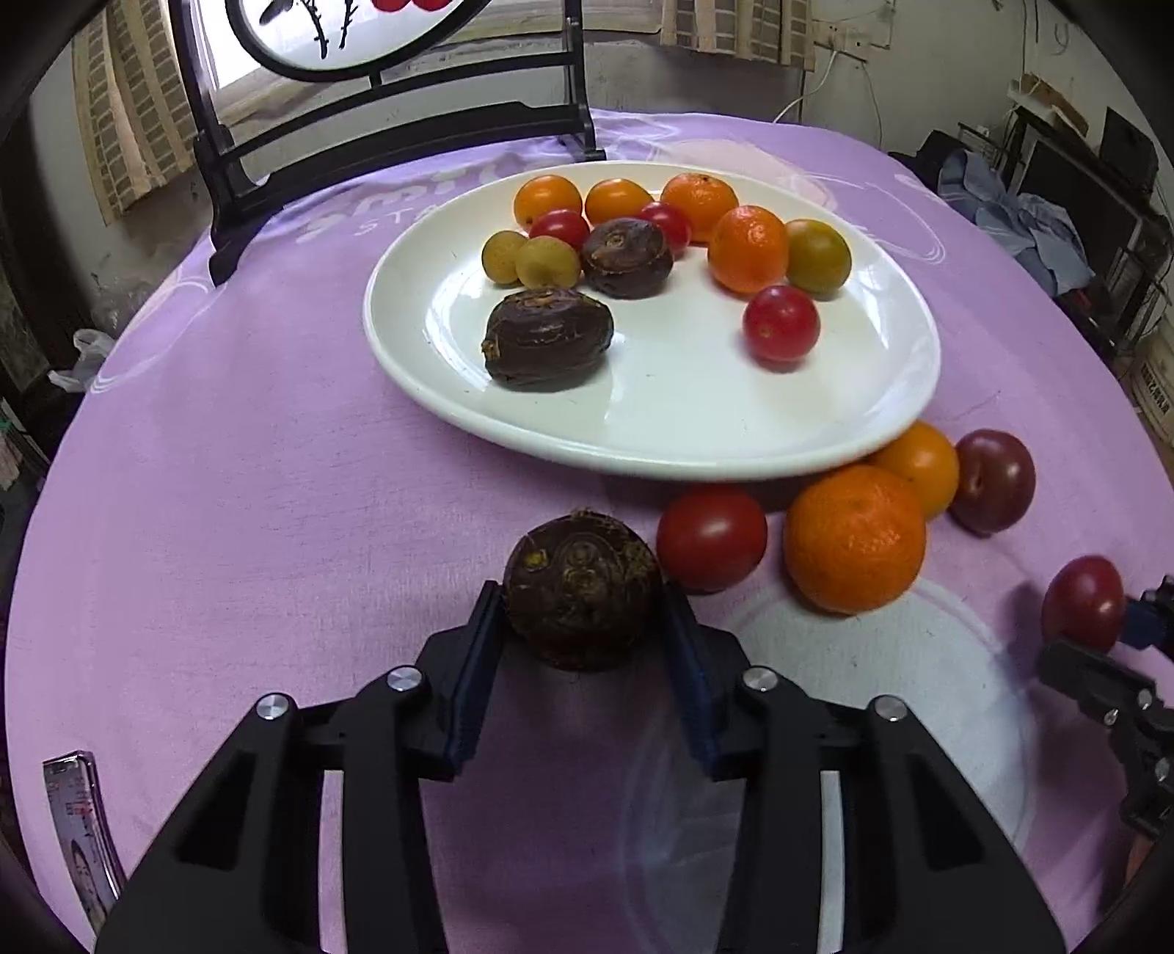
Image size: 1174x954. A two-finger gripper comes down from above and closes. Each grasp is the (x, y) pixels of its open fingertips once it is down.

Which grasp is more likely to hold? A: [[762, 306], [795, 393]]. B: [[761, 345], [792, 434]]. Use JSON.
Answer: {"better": "A", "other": "finger_hits_object"}

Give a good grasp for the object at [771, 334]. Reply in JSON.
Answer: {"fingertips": [[704, 360], [845, 355]]}

